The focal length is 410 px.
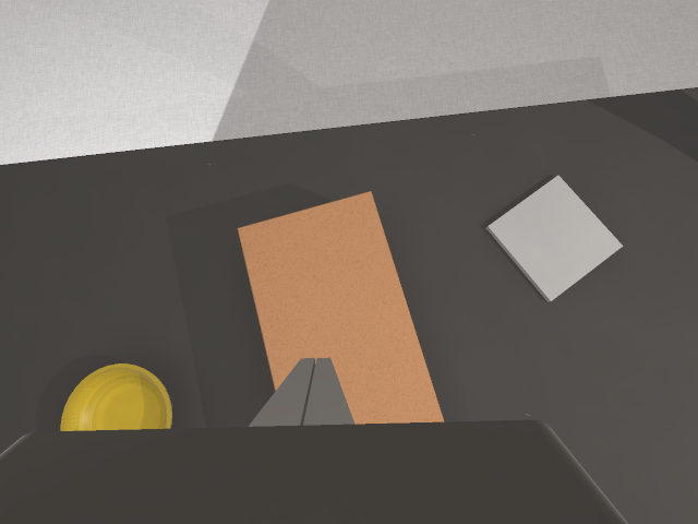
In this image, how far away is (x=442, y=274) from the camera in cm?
36.1

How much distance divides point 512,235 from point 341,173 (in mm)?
164

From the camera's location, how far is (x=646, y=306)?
350 millimetres

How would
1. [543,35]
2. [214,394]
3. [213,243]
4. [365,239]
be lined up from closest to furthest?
1. [365,239]
2. [214,394]
3. [213,243]
4. [543,35]

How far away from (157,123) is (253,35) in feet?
1.323

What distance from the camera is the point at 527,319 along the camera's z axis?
1.150 feet

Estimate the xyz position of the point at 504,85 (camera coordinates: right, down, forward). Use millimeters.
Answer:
(459, -520, 1205)

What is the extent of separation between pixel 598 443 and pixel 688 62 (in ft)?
4.585

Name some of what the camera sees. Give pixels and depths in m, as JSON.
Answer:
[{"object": "box", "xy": [339, 308], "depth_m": 0.297}, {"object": "bowl", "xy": [118, 401], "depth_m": 0.341}, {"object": "tile", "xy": [554, 238], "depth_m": 0.359}]

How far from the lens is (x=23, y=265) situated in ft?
1.224

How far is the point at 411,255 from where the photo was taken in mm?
365

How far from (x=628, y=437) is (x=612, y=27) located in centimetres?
137.2

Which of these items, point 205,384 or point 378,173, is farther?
point 378,173

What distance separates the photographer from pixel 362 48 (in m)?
1.246

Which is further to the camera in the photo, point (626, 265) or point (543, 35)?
point (543, 35)

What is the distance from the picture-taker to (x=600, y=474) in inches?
12.70

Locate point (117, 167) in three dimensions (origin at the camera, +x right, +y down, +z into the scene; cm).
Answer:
(-22.2, -9.1, 39.2)

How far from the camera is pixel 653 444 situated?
32.6 centimetres
